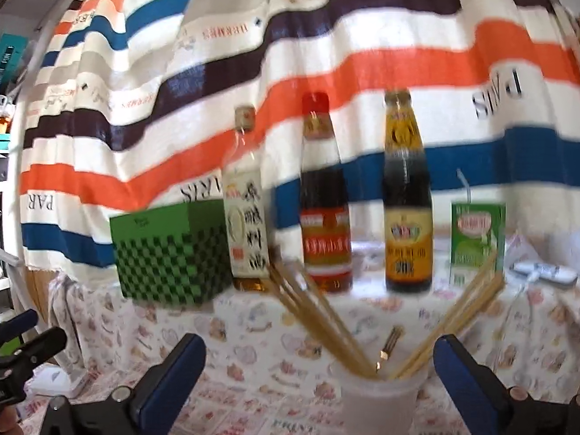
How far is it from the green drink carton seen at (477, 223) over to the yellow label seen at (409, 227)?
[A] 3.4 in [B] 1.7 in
A
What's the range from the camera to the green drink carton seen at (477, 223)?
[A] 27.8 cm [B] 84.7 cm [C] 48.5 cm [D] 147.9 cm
A
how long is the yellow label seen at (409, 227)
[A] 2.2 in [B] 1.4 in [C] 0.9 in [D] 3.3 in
D
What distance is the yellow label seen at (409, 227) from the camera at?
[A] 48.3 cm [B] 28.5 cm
B
